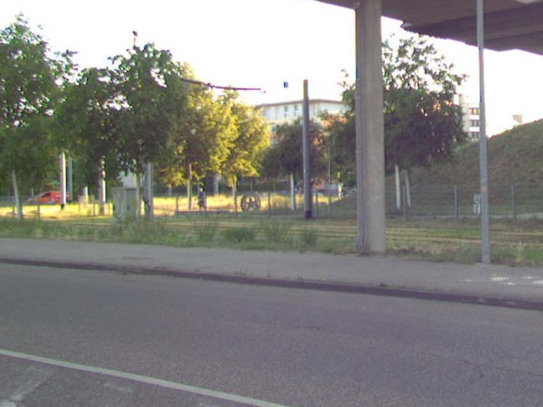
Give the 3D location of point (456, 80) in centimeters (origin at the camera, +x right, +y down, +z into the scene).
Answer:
(826, -535, 3335)

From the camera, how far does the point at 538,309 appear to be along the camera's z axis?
975cm

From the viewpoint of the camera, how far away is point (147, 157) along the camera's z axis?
2604 cm

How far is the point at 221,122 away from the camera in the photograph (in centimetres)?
5483

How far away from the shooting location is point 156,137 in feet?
81.3

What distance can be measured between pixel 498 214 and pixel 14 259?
1953cm

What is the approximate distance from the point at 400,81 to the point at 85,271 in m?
21.2

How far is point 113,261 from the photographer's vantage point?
1734 centimetres

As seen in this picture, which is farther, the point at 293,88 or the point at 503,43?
the point at 293,88

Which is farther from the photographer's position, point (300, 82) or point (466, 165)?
point (466, 165)

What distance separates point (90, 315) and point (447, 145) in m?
24.5

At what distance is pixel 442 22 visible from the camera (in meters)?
20.7

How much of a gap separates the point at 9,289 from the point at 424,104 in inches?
879

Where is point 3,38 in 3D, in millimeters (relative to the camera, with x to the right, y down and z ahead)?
(-9419, -5758, 29099)

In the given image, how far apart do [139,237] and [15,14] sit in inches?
475

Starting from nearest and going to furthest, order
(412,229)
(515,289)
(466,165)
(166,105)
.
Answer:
(515,289)
(166,105)
(412,229)
(466,165)

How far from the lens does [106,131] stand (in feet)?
83.0

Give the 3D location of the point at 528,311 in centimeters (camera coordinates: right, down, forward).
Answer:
(333, 137, 963)

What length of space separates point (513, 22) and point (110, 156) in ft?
41.9

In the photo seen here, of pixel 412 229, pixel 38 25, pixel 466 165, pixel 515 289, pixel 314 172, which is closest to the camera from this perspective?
pixel 515 289

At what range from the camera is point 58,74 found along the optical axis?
32.5m

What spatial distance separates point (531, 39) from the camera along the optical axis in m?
22.8

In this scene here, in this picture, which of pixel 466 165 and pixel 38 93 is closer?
pixel 38 93
